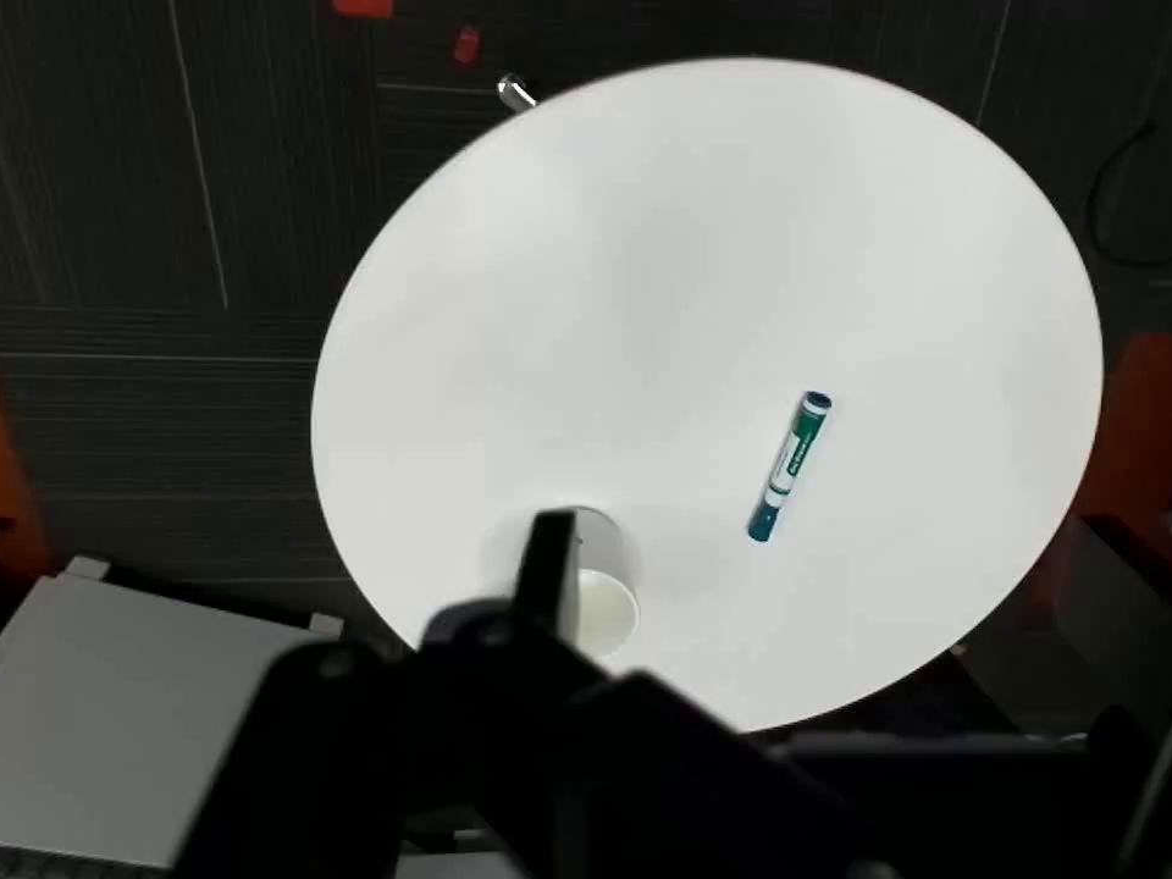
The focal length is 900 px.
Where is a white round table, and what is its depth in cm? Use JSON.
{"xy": [689, 233], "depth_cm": 58.5}
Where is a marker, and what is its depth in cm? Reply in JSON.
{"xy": [791, 465], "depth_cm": 68.2}
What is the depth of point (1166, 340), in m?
1.66
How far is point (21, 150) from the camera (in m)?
1.19
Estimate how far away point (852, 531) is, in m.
0.73
